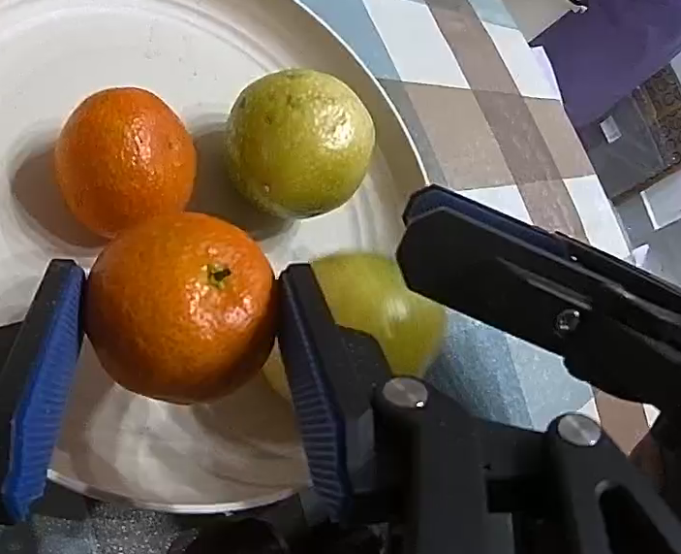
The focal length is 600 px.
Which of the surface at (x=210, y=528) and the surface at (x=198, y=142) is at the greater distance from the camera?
the surface at (x=198, y=142)
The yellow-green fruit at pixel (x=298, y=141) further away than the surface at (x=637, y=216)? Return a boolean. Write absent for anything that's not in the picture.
false
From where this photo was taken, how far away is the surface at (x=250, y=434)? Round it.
approximately 20 cm
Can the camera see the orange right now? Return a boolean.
true
